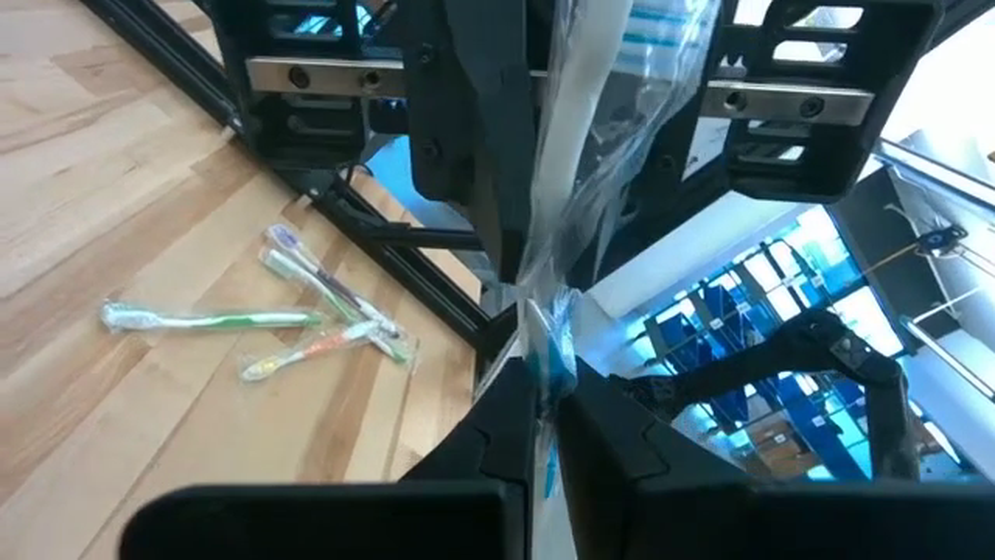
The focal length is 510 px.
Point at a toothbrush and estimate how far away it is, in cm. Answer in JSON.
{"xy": [122, 316], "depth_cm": 34.6}
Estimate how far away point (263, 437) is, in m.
0.381
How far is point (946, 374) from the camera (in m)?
4.526
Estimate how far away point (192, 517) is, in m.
0.035
